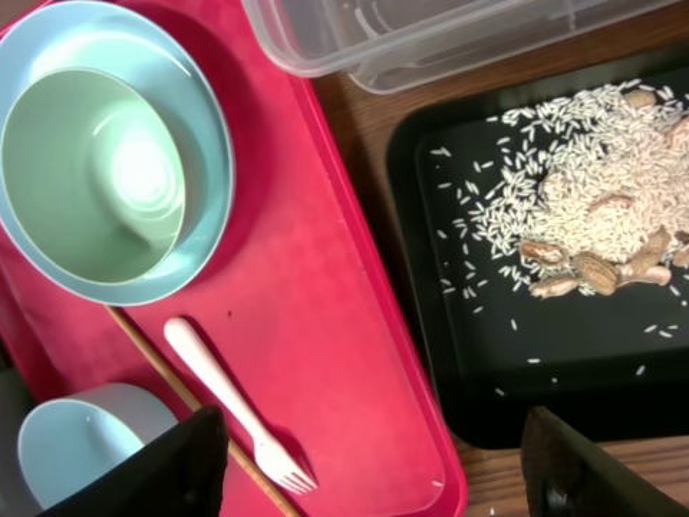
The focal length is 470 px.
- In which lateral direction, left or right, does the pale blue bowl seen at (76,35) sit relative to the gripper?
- left
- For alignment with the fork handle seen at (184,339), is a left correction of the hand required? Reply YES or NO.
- YES
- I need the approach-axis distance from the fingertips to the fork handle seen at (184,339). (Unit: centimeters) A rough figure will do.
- ~19 cm
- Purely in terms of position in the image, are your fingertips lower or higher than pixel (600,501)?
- higher
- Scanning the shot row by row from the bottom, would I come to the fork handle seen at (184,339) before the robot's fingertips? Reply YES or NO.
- NO
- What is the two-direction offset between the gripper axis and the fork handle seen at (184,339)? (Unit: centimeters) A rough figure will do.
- left 13 cm; down 11 cm
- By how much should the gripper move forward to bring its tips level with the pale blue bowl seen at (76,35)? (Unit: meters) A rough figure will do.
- ~0.23 m
